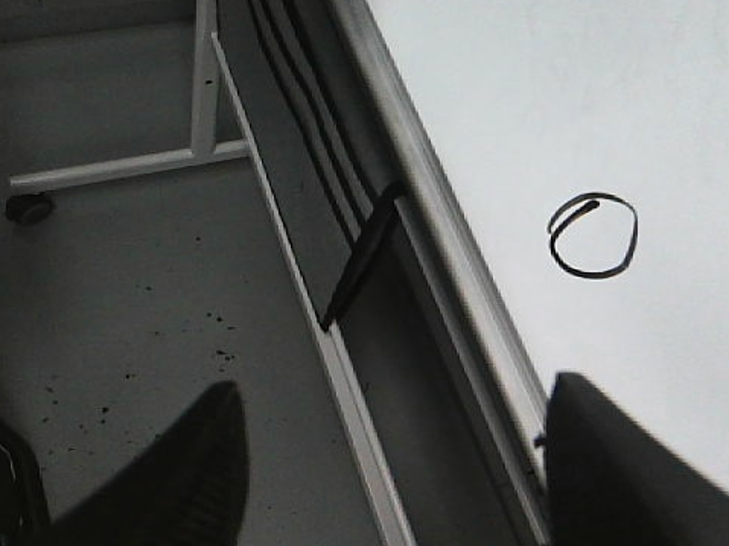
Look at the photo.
What's the spatial distance between the spot at pixel x=37, y=447 and the spot at pixel x=352, y=263, in millimetres? Roughly is fine. Just the number.
=> 671
Is the spot at pixel x=165, y=543 less than 200 millimeters from the camera?
=> yes
Depth estimate for the spot at pixel x=362, y=198, please. Give it in millimetres. Roughly is fine. Just the number.
=> 568
Find which of the spot at pixel x=674, y=57 and the spot at pixel x=312, y=490 lies farther from the camera.
=> spot at pixel x=312, y=490
At what distance from the camera does the spot at pixel x=335, y=441 appear, in millimetres? Roughly is fine. Just the number.
=> 1171
Estimate the distance from the camera to the spot at pixel x=37, y=447. Give it in millimetres. Roughly is fine. Just the number.
=> 1078
